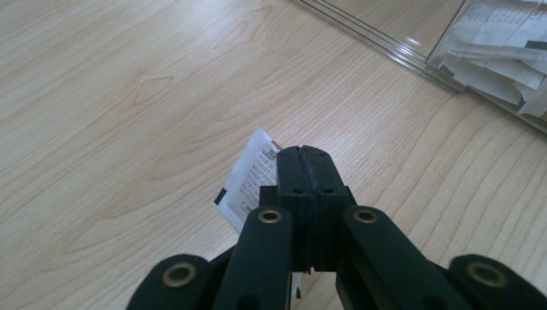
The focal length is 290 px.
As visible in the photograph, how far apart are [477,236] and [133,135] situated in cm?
20.0

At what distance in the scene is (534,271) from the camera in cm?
13.9

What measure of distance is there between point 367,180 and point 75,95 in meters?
0.19

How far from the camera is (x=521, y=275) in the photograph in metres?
0.14

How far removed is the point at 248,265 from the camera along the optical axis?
2.23 inches

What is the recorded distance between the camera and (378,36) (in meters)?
0.20

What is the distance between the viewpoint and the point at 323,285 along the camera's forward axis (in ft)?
0.45

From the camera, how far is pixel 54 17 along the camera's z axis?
221 mm

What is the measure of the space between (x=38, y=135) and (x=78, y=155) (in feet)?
0.10

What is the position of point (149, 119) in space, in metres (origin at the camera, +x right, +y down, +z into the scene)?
(-0.078, -0.022, 0.179)

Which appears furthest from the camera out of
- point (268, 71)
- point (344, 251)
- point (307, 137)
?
point (268, 71)

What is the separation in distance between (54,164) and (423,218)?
209mm

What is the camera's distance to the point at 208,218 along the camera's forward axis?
151 millimetres

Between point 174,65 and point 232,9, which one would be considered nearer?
point 174,65

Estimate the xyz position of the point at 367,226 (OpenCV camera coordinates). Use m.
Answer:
(0.023, 0.017, 0.069)

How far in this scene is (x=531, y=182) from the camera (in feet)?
0.52

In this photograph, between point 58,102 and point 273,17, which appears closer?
point 58,102

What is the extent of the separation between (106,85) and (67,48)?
5.1 centimetres

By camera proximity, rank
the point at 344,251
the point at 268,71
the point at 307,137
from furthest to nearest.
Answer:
1. the point at 268,71
2. the point at 307,137
3. the point at 344,251

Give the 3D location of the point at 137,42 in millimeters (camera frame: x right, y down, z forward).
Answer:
(-100, -83, 209)

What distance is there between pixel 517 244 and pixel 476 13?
128 mm

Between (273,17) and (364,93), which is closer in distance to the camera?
(364,93)

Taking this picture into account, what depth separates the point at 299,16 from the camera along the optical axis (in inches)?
8.71
